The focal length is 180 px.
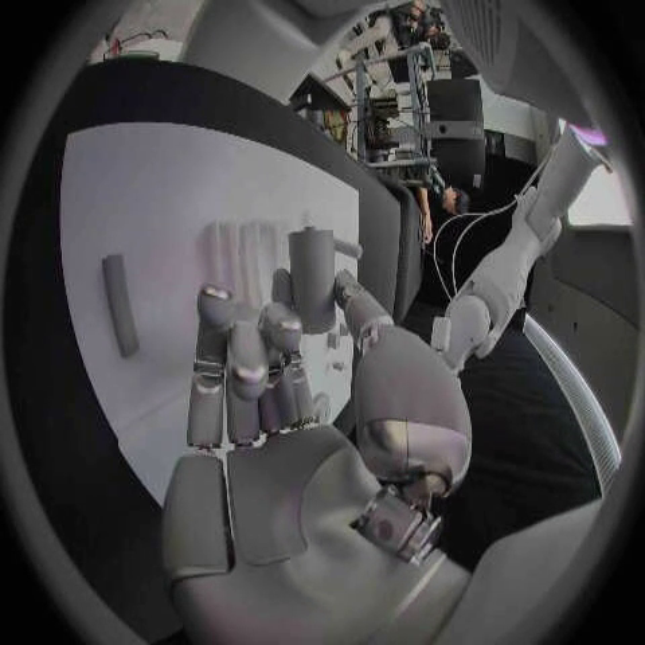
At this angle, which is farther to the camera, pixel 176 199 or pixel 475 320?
pixel 475 320

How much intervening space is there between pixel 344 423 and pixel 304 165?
47.6cm

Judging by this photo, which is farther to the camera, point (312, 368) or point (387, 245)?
point (387, 245)

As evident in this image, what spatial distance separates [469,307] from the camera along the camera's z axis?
0.26 meters

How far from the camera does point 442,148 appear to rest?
733 mm

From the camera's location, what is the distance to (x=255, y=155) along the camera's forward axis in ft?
0.44

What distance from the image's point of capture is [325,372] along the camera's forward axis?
12.02 inches

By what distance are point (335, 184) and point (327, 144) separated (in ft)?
0.17

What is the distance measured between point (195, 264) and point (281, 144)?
0.13m

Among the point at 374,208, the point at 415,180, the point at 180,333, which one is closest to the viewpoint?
the point at 180,333

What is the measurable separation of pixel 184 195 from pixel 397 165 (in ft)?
3.71

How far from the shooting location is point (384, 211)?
17.72 inches

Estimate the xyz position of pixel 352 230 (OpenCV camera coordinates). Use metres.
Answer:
(0.063, -0.129, 0.302)

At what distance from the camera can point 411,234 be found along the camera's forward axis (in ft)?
3.02

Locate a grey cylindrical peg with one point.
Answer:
(311,276)

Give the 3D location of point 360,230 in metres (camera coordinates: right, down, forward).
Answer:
(0.087, -0.145, 0.337)

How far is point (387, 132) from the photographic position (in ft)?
2.84

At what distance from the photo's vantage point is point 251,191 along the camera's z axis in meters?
0.14
